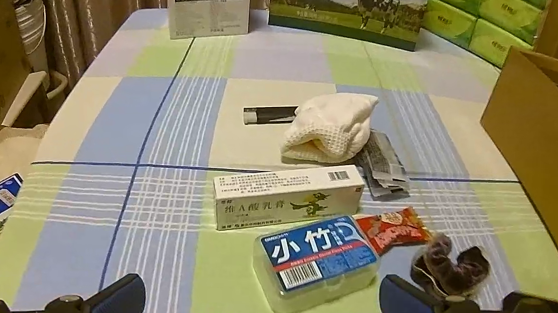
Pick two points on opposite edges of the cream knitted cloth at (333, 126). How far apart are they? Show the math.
Actual size ≈ 7.8 cm
Edges: (293, 121), (369, 132)
Size in the image = √((369 - 293)² + (132 - 121)²) = 77 px
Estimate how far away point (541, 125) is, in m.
0.320
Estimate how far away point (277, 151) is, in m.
0.376
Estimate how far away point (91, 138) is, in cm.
37.2
